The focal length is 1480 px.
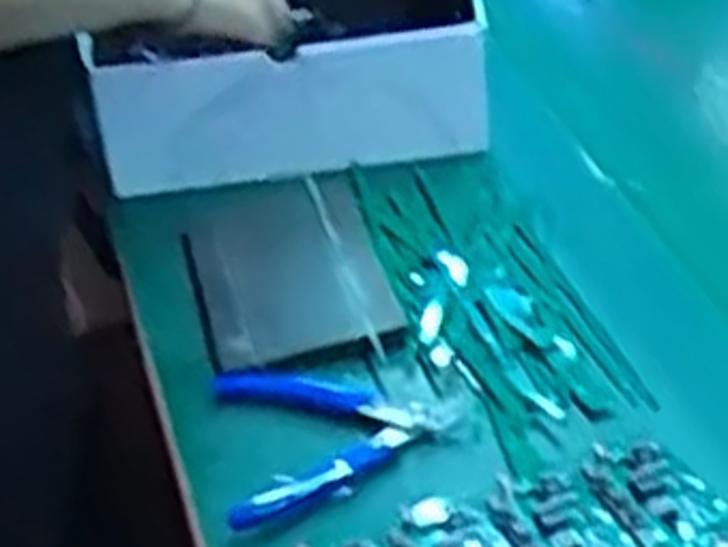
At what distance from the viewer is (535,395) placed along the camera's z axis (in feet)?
2.469

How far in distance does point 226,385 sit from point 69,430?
43.2cm

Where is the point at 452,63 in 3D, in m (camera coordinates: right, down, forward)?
(0.054, -0.130, 0.918)

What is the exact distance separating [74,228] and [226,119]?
20.0cm

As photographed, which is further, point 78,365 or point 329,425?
point 78,365

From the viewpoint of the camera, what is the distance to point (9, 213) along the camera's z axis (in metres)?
1.058

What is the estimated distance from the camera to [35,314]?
1.141m

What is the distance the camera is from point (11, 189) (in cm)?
103.2

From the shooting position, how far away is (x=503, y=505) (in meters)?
0.661

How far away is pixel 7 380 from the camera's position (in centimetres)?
116.6

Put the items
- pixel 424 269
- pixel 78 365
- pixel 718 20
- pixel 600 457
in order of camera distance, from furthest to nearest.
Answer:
pixel 718 20 > pixel 78 365 > pixel 424 269 > pixel 600 457

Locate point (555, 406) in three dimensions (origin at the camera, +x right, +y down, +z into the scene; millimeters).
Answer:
(97, 68, 747)

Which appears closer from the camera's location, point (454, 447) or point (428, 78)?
point (454, 447)

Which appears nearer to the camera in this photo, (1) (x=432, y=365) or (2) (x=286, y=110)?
(1) (x=432, y=365)

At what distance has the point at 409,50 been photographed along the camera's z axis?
35.92 inches

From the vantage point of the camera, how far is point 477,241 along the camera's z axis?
0.863 meters

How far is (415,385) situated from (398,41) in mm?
239

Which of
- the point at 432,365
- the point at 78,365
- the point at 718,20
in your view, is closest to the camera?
the point at 432,365

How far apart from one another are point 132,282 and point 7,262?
0.201 meters

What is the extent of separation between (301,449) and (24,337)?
0.482 meters

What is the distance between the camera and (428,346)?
2.568 ft

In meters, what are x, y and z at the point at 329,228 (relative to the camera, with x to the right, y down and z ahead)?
(-0.020, -0.026, 0.874)

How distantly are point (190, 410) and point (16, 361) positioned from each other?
42.0 centimetres
